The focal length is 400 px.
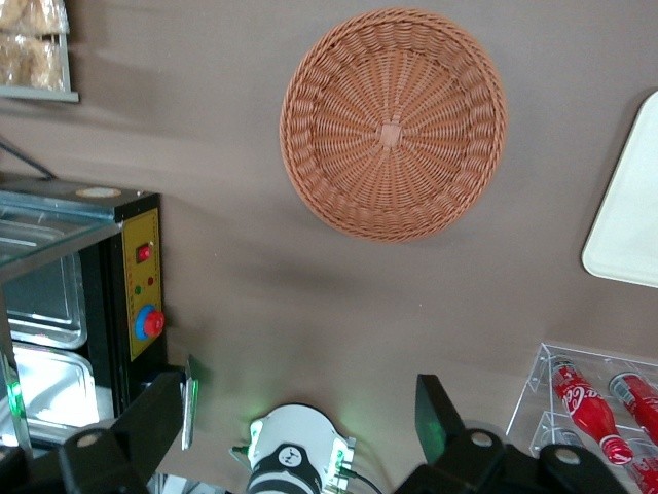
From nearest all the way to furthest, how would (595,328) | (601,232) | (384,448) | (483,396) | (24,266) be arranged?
1. (24,266)
2. (601,232)
3. (595,328)
4. (483,396)
5. (384,448)

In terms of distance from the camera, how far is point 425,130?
0.55 meters

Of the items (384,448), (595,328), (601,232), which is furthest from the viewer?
(384,448)

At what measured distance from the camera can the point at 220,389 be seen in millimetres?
756

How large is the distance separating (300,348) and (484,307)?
1.042 ft

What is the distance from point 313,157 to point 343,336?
304 millimetres

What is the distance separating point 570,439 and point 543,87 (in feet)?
1.72

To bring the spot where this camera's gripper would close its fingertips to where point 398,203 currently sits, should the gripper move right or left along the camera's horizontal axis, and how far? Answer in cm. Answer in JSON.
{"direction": "right", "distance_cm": 11.0}

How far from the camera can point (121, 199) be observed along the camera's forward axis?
0.57 m

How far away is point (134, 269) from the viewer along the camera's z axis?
23.29 inches

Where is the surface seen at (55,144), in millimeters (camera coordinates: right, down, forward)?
(-449, -175, 642)

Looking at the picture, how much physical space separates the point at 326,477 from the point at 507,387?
0.34 m

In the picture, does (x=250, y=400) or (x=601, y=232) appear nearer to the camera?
(x=601, y=232)

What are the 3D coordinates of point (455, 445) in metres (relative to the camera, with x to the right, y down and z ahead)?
(0.032, 0.050, 0.104)

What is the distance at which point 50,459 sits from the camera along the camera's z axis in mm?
104

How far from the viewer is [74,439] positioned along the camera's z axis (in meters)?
0.10

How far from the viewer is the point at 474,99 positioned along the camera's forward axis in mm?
521

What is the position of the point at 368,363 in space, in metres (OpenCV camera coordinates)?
(0.064, 0.194, 0.696)

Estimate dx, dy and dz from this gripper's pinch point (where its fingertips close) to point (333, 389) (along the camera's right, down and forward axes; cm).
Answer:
(1.5, 19.6, 56.0)

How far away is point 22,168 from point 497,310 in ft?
2.67

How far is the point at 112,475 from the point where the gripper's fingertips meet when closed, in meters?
0.09

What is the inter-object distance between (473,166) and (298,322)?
375mm

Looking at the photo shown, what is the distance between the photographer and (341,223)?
564mm

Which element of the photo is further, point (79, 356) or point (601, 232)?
point (79, 356)

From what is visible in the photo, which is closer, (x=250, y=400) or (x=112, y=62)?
(x=112, y=62)

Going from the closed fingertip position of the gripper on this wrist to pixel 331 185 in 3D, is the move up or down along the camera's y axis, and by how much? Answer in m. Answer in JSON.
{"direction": "up", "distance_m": 0.150}

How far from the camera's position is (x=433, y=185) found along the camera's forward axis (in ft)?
1.88
